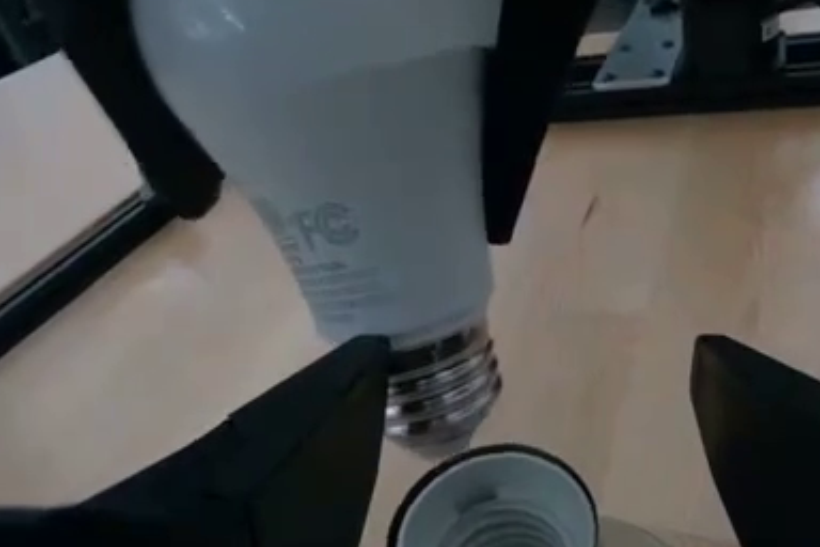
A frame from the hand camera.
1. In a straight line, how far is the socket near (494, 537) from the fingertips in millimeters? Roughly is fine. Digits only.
47
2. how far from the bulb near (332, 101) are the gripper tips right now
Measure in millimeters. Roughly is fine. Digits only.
51
